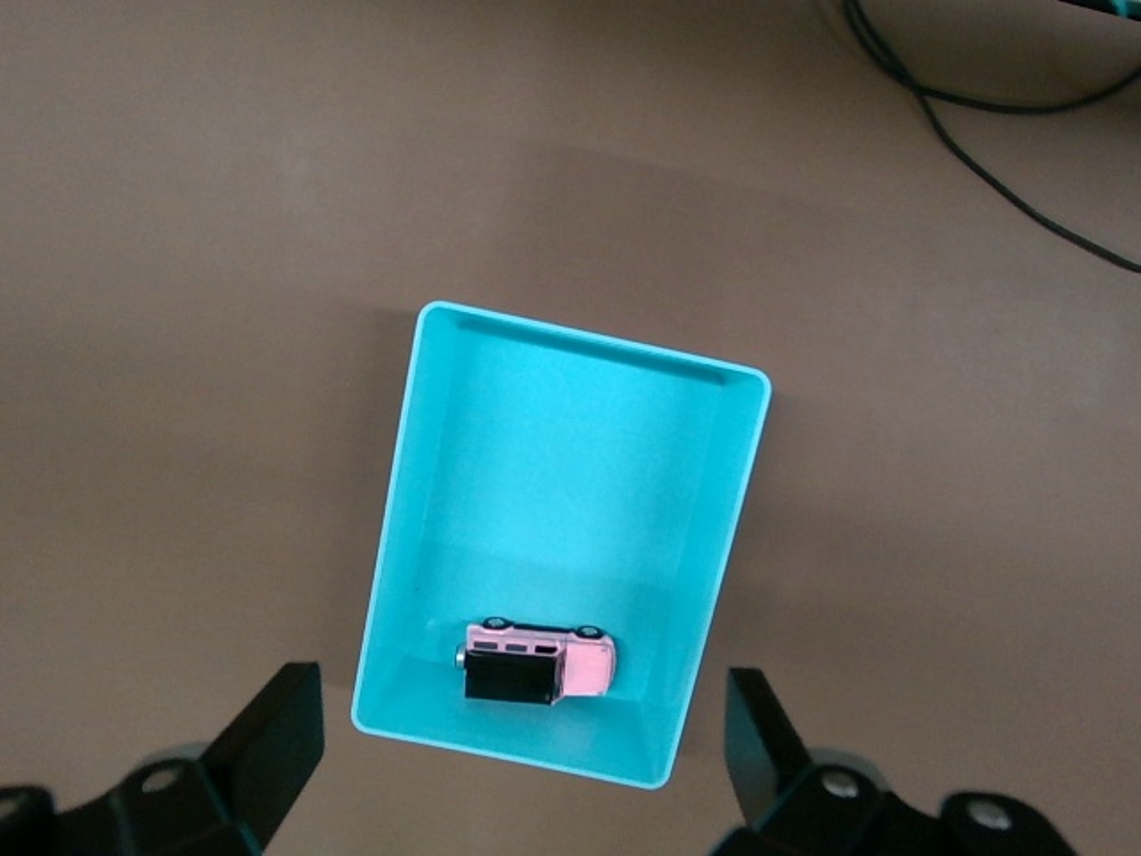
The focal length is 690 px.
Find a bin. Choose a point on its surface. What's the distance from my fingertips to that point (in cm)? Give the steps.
Where the fingertips would meet: at (529, 682), depth ≈ 16.4 cm
Bin: at (402, 537), depth ≈ 52.9 cm
Ahead = object depth - fingertip depth = 52.9 - 16.4 = 36.5 cm
Right of the fingertips ≈ -12.2 cm
Down from the fingertips ≈ 2.2 cm
Straight-line distance = √(ahead² + right² + down²) = √(36.5² + (-12.2)² + 2.2²) = 38.5 cm
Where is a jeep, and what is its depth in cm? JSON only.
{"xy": [539, 662], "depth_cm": 55.1}
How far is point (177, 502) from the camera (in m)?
0.583
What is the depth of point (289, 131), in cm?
53.7
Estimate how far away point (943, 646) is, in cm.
59.5
